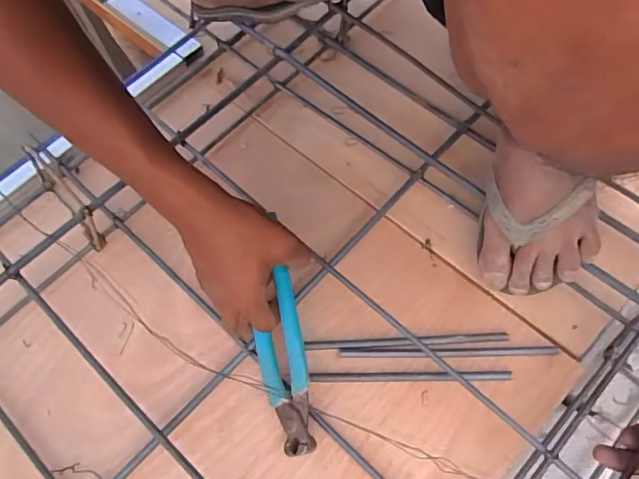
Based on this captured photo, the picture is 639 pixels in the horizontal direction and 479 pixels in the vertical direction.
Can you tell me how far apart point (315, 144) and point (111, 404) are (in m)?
0.352

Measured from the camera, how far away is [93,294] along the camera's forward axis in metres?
0.558

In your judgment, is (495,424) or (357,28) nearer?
(495,424)

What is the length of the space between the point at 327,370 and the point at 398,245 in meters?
0.151

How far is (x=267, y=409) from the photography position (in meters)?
0.484

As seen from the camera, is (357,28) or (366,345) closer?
(366,345)

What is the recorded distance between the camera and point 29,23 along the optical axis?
35.1 centimetres

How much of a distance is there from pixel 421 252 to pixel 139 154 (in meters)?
0.297

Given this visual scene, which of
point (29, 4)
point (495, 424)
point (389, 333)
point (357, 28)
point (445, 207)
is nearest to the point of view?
point (29, 4)

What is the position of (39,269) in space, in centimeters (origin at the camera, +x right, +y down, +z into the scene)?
(-28.4, 3.2, 54.7)

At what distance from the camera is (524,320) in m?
0.510

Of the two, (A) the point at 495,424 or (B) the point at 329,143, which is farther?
(B) the point at 329,143

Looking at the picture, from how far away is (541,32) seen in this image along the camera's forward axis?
142 millimetres

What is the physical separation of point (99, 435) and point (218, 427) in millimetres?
111

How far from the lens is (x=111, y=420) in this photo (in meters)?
0.492

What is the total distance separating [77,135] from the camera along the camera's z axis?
0.373 m

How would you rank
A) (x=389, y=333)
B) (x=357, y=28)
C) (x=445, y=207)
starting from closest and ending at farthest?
(x=389, y=333) < (x=445, y=207) < (x=357, y=28)

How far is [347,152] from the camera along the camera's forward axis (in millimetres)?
619

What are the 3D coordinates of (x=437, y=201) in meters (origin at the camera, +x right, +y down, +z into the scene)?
(0.129, -0.041, 0.577)

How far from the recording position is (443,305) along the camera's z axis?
522mm

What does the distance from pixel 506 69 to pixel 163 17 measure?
686 mm

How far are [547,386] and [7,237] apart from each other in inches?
22.38

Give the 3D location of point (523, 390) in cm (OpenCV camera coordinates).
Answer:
(18.4, 13.7, 46.7)
